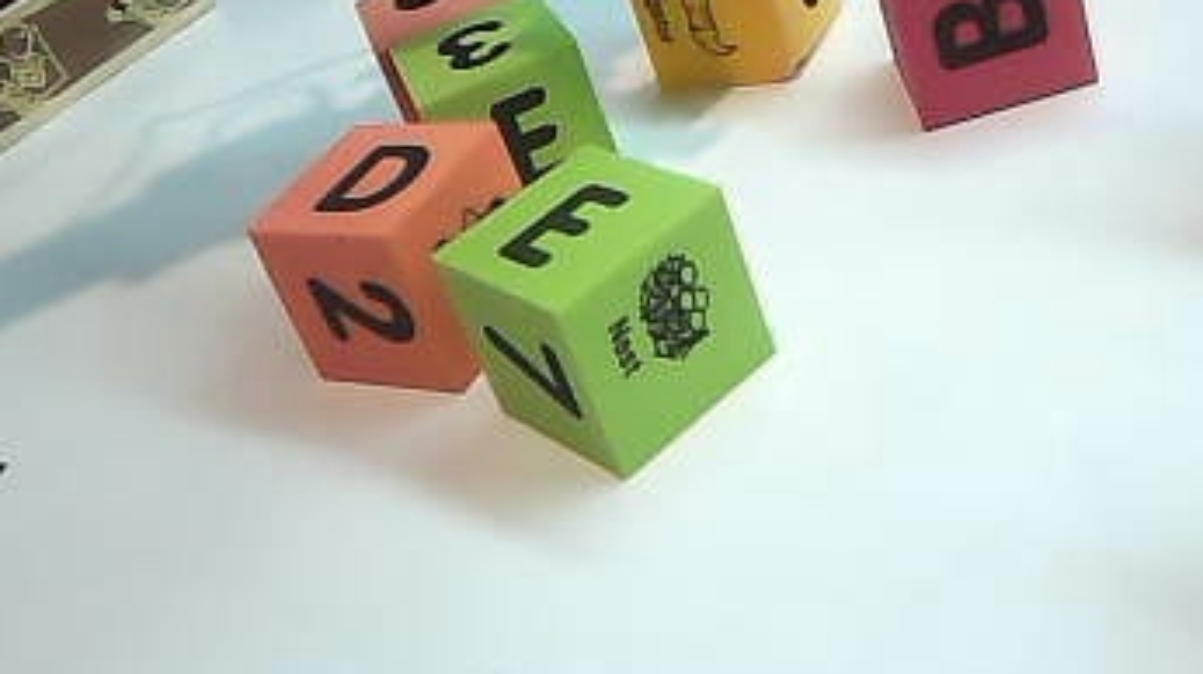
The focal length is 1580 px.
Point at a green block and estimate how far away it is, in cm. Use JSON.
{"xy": [603, 290], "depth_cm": 34.2}
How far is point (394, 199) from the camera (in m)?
0.398
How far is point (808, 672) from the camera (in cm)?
29.7
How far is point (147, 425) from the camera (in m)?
0.440
